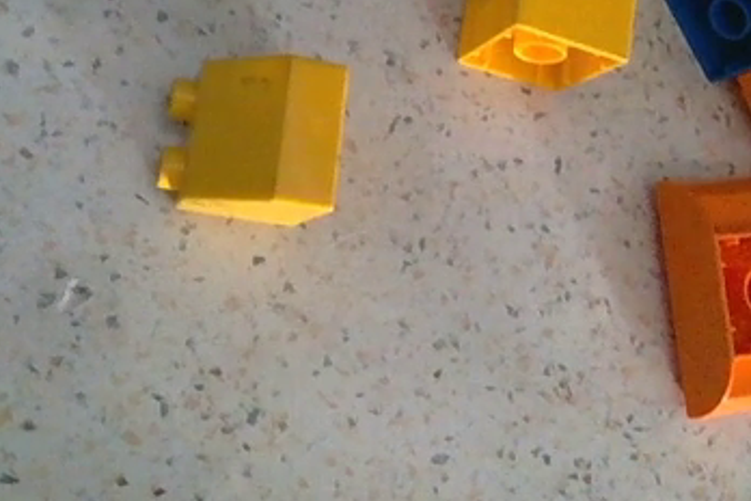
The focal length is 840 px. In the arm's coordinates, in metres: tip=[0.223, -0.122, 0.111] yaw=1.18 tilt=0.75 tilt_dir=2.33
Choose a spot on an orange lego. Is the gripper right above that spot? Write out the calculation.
Orange lego: pixel (741, 279)
Where the gripper would land: (193, 394)
Error right in the image ≈ 0.135 m
Error up in the image ≈ 0.027 m
Image right, in the arm's axes = (cos(yaw), sin(yaw)) = (cos(1.18), sin(1.18)) = (0.381, 0.925)
Image up, in the arm's axes = (-sin(yaw), cos(yaw)) = (-0.925, 0.381)
Move = error right × image right + error up × image up = 0.135 × (0.381, 0.925) + 0.027 × (-0.925, 0.381) = (0.026, 0.135) m
Goal = tip + move = (0.223, -0.122) + (0.026, 0.135) = (0.249, 0.013) m
Length of the move = √(0.026² + 0.135²) = 0.137 m
Lined up (within 0.02 m)? 0.137 ≥ 0.02, so no
